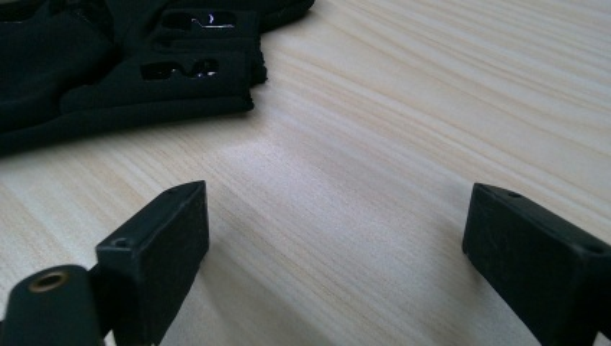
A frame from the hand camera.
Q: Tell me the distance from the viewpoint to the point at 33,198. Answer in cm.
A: 11.1 centimeters
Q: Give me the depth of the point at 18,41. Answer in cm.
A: 11.9 centimeters
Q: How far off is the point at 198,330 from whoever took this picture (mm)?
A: 91 millimeters
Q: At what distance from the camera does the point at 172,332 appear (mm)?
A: 90 millimeters
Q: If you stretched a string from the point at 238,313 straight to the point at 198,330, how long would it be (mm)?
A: 12 millimeters
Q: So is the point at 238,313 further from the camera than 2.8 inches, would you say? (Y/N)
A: Y
